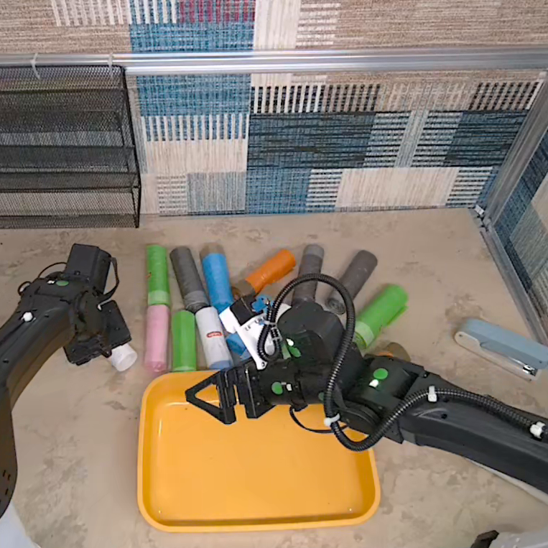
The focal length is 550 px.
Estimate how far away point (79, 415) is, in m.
0.945
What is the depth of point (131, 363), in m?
0.989
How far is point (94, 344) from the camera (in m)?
0.815
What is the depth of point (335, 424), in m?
0.593
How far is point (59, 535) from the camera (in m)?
0.820
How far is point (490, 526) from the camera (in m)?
0.821
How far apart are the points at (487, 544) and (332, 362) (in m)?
0.327
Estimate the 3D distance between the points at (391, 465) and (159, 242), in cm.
63.5
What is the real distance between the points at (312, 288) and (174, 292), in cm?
27.3
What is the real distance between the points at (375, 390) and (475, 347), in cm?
51.3
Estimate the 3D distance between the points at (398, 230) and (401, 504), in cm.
59.5
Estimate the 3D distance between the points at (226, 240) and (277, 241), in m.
0.112
